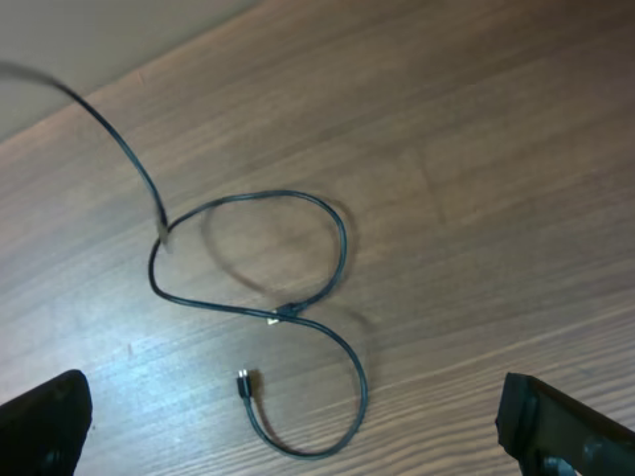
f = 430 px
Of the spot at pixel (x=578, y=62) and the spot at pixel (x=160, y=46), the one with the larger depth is the spot at pixel (x=160, y=46).
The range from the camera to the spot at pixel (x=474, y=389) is 0.390 metres.
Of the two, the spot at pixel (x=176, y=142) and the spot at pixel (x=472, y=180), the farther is the spot at pixel (x=176, y=142).
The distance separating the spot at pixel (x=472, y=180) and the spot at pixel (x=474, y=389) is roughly 0.202 metres.
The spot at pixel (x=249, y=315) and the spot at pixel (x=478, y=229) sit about 0.251 metres from each other.
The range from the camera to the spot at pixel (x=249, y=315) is 0.460 metres.
